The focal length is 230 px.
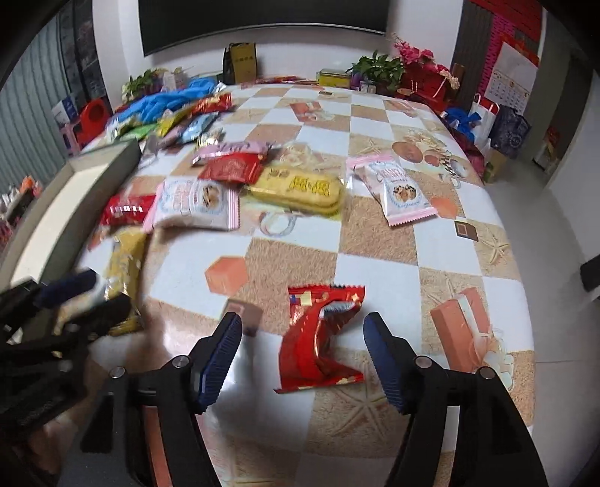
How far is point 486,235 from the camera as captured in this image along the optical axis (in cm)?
17.2

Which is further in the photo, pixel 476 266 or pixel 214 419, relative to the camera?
pixel 476 266

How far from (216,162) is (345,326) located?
174 mm

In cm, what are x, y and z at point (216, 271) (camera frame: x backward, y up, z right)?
(-15.0, -1.2, -6.0)

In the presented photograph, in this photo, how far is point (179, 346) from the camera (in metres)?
0.119

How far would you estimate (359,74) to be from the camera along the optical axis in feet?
3.229

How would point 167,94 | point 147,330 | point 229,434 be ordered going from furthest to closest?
point 167,94
point 147,330
point 229,434

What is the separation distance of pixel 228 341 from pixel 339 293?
0.058 m

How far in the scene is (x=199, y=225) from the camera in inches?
6.56

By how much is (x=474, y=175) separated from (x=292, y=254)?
262 millimetres

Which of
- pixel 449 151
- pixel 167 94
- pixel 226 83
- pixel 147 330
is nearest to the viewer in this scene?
pixel 147 330

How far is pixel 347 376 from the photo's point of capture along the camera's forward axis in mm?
105

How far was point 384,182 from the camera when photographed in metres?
0.176

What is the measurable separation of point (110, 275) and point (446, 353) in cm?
24.1

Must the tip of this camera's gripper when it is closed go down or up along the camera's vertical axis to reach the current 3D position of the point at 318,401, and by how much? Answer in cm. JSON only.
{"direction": "down", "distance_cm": 4.3}

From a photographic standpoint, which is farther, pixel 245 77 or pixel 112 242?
pixel 245 77

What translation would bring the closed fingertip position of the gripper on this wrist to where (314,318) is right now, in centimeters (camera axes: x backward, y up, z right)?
(2.5, 0.7, 0.4)

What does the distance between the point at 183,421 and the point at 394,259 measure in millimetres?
157

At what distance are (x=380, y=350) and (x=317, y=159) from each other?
0.198 metres

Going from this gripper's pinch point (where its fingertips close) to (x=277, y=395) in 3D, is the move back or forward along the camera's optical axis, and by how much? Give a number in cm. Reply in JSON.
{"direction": "back", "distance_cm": 2.1}

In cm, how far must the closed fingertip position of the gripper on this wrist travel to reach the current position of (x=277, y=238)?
6.5

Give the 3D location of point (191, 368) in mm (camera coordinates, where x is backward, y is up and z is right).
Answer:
(-69, -41, -41)

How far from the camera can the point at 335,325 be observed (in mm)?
111

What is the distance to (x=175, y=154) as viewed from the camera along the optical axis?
0.239m

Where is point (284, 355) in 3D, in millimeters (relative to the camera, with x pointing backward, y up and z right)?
(-110, -52, -10)

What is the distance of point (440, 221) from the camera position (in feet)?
0.596

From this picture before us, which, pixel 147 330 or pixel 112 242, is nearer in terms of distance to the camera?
pixel 147 330
